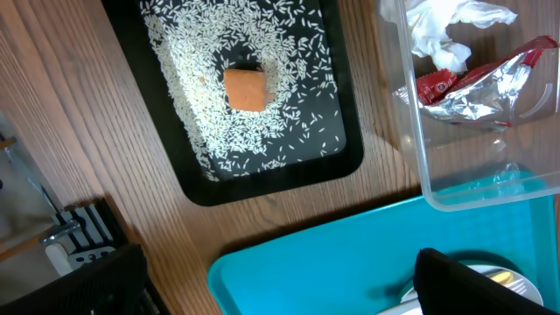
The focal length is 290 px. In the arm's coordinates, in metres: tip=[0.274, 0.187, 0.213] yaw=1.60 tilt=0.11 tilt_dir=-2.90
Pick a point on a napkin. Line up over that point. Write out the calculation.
Napkin: at (430, 31)
Where the gripper would land: (284, 119)
Error right in the image ≈ 0.114 m
Error up in the image ≈ 0.084 m
Image right, in the arm's axes = (cos(yaw), sin(yaw)) = (cos(1.60), sin(1.60)) = (-0.029, 1.000)
Image up, in the arm's axes = (-sin(yaw), cos(yaw)) = (-1.000, -0.029)
Move = error right × image right + error up × image up = 0.114 × (-0.029, 1.000) + 0.084 × (-1.000, -0.029) = (-0.087, 0.112) m
New position = tip + move = (0.274, 0.187) + (-0.087, 0.112) = (0.187, 0.299) m
Distance to move = √((-0.087)² + 0.112²) = 0.142 m
Lined up before moving (within 0.02 m)? 0.142 ≥ 0.02, so no
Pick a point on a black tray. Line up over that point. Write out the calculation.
Black tray: at (340, 166)
Where the gripper would land: (284, 119)
Error right in the image ≈ 0.059 m
Error up in the image ≈ -0.045 m
Image right, in the arm's axes = (cos(yaw), sin(yaw)) = (cos(1.60), sin(1.60)) = (-0.029, 1.000)
Image up, in the arm's axes = (-sin(yaw), cos(yaw)) = (-1.000, -0.029)
Move = error right × image right + error up × image up = 0.059 × (-0.029, 1.000) + (-0.045) × (-1.000, -0.029) = (0.043, 0.060) m
New position = tip + move = (0.274, 0.187) + (0.043, 0.060) = (0.317, 0.247) m
Distance to move = √(0.043² + 0.060²) = 0.074 m
Lined up before moving (within 0.02 m)? 0.074 ≥ 0.02, so no
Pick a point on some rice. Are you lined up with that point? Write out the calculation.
Rice: at (262, 131)
Where the gripper would land: (284, 119)
Error right in the image ≈ -0.024 m
Error up in the image ≈ -0.013 m
Image right, in the arm's axes = (cos(yaw), sin(yaw)) = (cos(1.60), sin(1.60)) = (-0.029, 1.000)
Image up, in the arm's axes = (-sin(yaw), cos(yaw)) = (-1.000, -0.029)
Move = error right × image right + error up × image up = -0.024 × (-0.029, 1.000) + (-0.013) × (-1.000, -0.029) = (0.014, -0.024) m
New position = tip + move = (0.274, 0.187) + (0.014, -0.024) = (0.288, 0.163) m
Distance to move = √(0.014² + (-0.024)²) = 0.028 m
Lined up (within 0.02 m)? 0.028 ≥ 0.02, so no
